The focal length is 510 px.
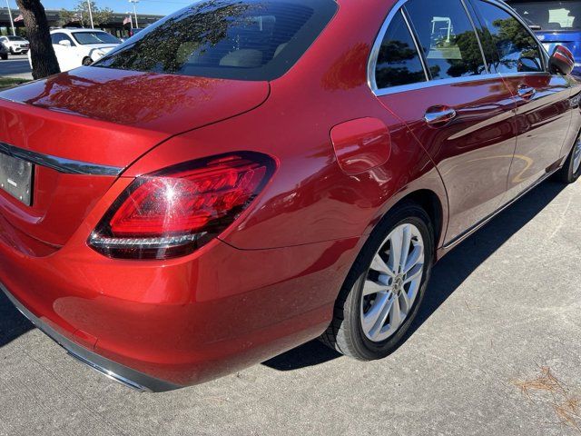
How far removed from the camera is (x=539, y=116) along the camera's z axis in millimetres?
3465

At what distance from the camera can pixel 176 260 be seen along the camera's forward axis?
1.52m

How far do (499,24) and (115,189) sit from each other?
2.91 m

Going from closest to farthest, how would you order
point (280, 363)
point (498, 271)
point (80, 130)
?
point (80, 130), point (280, 363), point (498, 271)

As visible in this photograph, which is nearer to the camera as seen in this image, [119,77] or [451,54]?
[119,77]

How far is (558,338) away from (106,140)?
238 cm

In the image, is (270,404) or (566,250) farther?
(566,250)

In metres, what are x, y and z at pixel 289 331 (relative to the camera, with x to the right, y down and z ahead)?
(-0.01, 0.42, 1.90)

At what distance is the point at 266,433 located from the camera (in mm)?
2045

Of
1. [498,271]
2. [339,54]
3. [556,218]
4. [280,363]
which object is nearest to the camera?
[339,54]

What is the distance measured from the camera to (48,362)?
8.04 feet

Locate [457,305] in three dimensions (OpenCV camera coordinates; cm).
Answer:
(96, 50, 295)

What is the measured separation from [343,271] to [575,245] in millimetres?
2555

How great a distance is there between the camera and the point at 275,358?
8.16ft

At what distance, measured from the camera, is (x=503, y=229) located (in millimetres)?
4043

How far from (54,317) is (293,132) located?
3.44 ft

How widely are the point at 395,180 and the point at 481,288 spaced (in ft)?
4.59

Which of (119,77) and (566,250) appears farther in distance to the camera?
(566,250)

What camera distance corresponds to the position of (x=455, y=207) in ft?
8.80

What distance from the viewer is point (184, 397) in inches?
88.2

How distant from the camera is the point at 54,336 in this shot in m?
1.86

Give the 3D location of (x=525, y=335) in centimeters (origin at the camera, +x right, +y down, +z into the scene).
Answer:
(122, 61, 267)

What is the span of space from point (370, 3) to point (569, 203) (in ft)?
10.8
